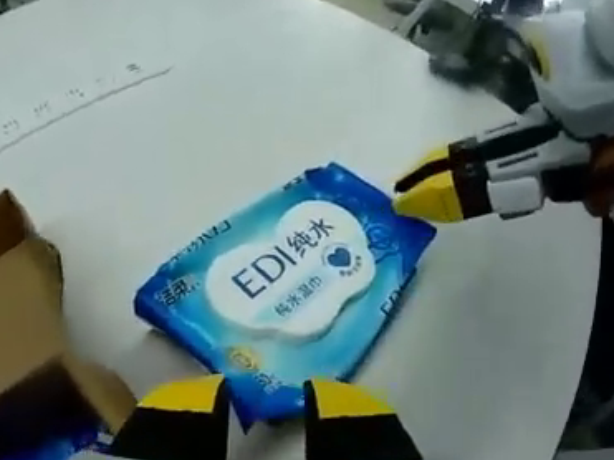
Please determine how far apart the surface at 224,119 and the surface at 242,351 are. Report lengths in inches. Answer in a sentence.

The 3D distance between the surface at 224,119 and the surface at 242,351 comes to 9.5 inches.

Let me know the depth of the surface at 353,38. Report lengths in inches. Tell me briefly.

The scene depth at the surface at 353,38 is 21.0 inches.

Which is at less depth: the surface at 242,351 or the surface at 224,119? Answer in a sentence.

Between the surface at 242,351 and the surface at 224,119, the one that comes first in depth is the surface at 242,351.

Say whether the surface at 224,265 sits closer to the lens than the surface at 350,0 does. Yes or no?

Yes.

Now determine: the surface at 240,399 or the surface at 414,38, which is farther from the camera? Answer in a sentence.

Of the surface at 240,399 and the surface at 414,38, the more remote from the camera is the surface at 414,38.

